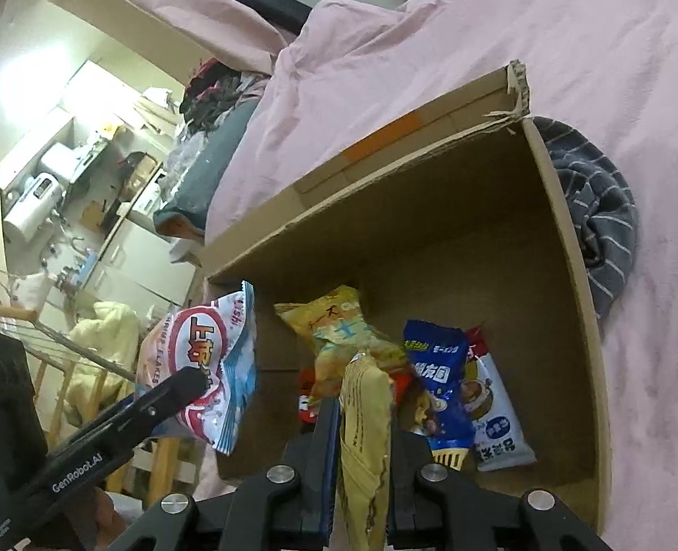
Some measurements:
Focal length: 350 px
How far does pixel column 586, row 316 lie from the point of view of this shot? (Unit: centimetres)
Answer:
Around 10.0 centimetres
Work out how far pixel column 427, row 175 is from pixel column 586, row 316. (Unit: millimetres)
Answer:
Around 108 millimetres
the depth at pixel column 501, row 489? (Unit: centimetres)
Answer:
Around 17.3 centimetres
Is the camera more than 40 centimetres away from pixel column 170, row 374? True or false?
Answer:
False
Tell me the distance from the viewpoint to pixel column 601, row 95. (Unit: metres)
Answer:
Around 0.251 metres
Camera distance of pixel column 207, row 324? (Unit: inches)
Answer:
Around 7.9 inches
